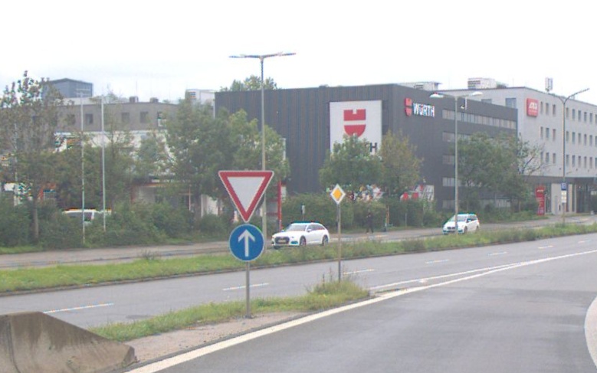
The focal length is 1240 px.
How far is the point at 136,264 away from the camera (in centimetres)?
4617

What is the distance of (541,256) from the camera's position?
5805cm

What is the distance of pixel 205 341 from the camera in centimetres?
2026

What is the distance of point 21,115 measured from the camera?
6848 cm

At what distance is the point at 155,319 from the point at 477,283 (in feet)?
55.1

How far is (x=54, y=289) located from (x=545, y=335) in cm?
1902

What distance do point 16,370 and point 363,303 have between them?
1863 cm

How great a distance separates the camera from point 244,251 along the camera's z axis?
86.2ft

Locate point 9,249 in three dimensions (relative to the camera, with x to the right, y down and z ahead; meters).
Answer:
(-14.32, 3.03, 63.08)

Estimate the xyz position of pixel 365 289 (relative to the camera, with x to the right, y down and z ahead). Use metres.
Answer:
(1.84, 2.69, 34.02)

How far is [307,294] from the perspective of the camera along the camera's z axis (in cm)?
2932

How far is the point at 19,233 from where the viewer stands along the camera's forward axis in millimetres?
64247

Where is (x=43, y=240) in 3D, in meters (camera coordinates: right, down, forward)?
(-13.21, 2.76, 65.87)

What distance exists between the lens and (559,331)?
23.0 meters

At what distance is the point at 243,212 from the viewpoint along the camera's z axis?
1036 inches
